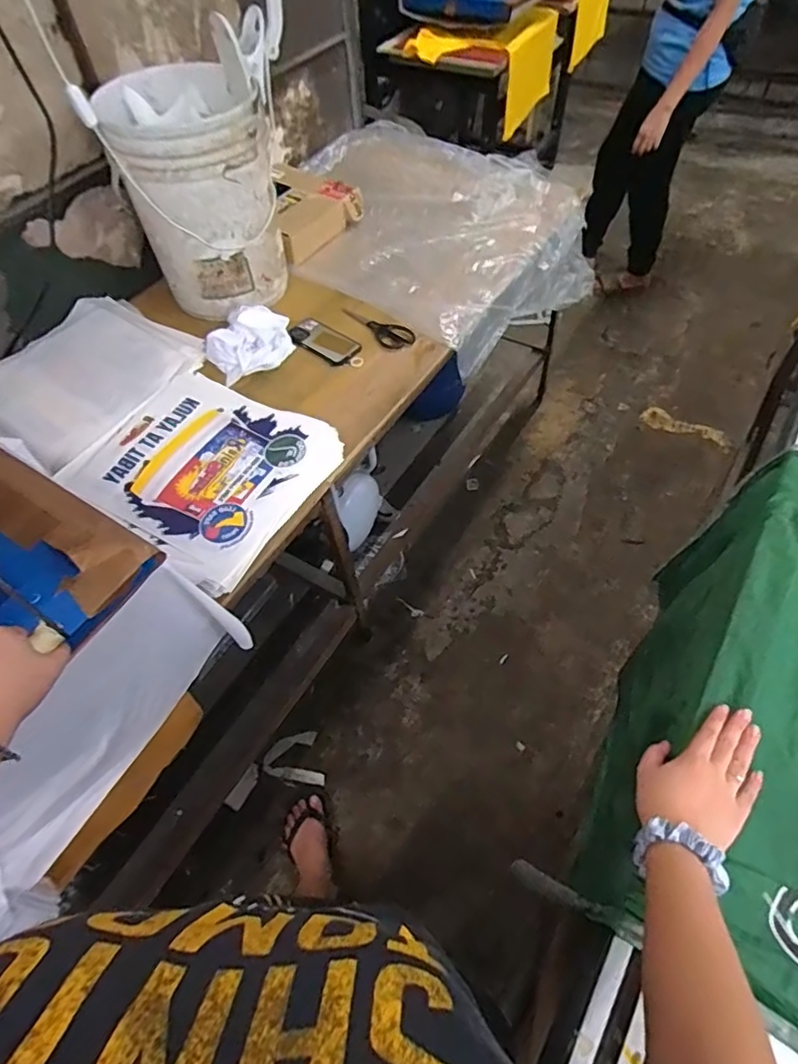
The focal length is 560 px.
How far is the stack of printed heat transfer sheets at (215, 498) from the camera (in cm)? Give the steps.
Endpoints: (323, 422), (187, 579)
Real size: about 35.8 cm
Size in pixels = sqrt((323 - 187)^2 + (579 - 422)^2) = 208 px
Depth = focal length * real size / size in pixels = 560 * 35.8 / 208 = 96.4 cm
